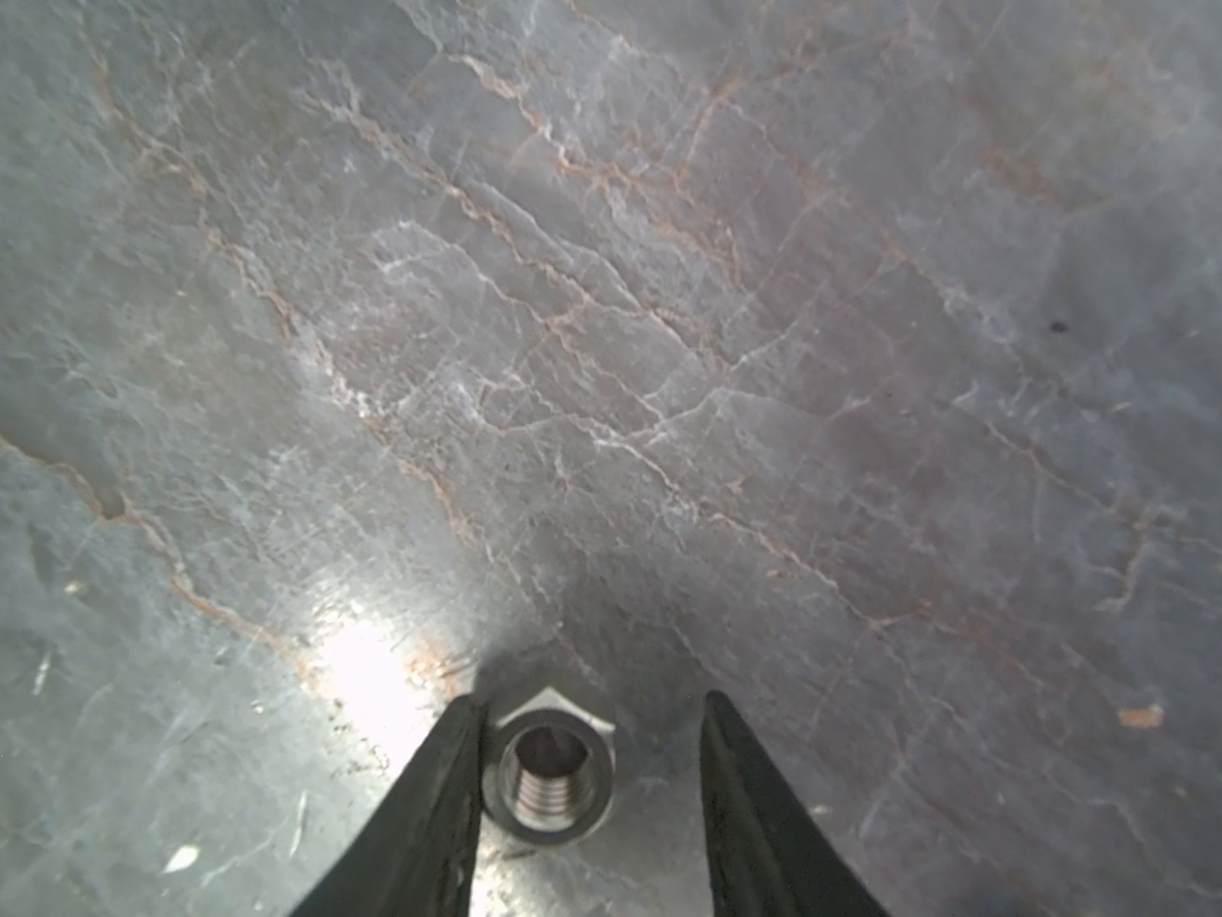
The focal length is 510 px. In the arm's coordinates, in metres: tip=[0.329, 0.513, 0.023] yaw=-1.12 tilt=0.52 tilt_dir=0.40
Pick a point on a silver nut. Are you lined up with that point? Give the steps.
Silver nut: pixel (552, 774)
Where the gripper would land: (595, 736)
Offset right in the picture ~ -0.008 m
Offset up in the picture ~ -0.008 m
Picture right, in the arm's axes = (cos(yaw), sin(yaw)) = (cos(-1.12), sin(-1.12)) = (0.436, -0.900)
Picture up, in the arm's axes = (-sin(yaw), cos(yaw)) = (0.900, 0.436)
Move = offset right * picture right + offset up * picture up = -0.008 * (0.436, -0.900) + (-0.008) * (0.900, 0.436) = (-0.011, 0.004) m
Goal = tip + move = (0.329, 0.513) + (-0.011, 0.004) = (0.318, 0.517) m
Length of the move = sqrt((-0.011)**2 + 0.004**2) = 0.012 m
Lined up (within 0.02 m)? 0.012 < 0.02, so yes
